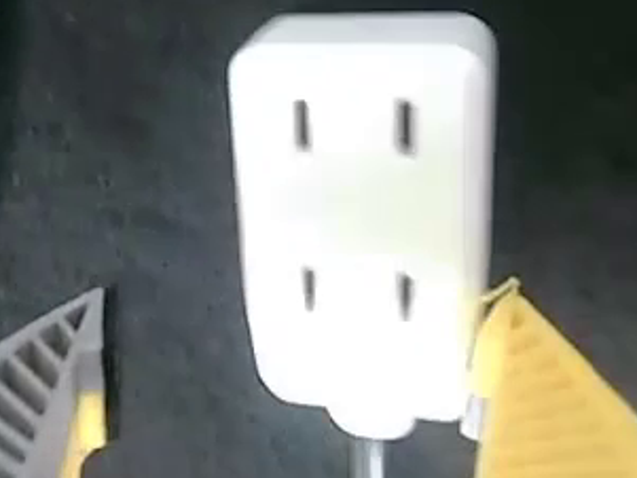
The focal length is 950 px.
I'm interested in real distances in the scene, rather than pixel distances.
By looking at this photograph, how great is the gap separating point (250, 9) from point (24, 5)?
39 millimetres

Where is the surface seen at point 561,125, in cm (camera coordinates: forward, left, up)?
(13.6, -3.3, 1.6)

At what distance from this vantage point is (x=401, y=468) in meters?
0.16

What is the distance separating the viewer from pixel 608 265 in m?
0.14

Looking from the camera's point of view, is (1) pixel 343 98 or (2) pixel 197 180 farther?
(2) pixel 197 180

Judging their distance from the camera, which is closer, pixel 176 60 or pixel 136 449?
pixel 176 60

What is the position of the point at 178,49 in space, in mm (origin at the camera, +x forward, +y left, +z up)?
(145, 21, 29)

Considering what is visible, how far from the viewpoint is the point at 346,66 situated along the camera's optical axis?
118mm

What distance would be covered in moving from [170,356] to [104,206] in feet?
0.09

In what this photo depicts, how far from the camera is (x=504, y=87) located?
13.6 cm

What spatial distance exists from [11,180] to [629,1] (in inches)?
3.92

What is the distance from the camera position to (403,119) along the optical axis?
4.67 inches

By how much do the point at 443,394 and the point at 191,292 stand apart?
4.7 cm

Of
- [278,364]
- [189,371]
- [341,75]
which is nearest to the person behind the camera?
[341,75]

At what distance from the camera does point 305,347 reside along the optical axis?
0.14 meters

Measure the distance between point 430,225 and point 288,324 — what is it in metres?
0.03

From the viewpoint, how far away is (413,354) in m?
0.13

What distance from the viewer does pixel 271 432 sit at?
0.16m

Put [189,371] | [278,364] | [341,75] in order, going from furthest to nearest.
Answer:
[189,371], [278,364], [341,75]

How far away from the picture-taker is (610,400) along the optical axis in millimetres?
112

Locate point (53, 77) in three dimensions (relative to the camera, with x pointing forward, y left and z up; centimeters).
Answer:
(15.2, 4.3, 2.6)

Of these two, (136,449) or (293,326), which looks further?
(136,449)

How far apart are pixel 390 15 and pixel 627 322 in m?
0.06
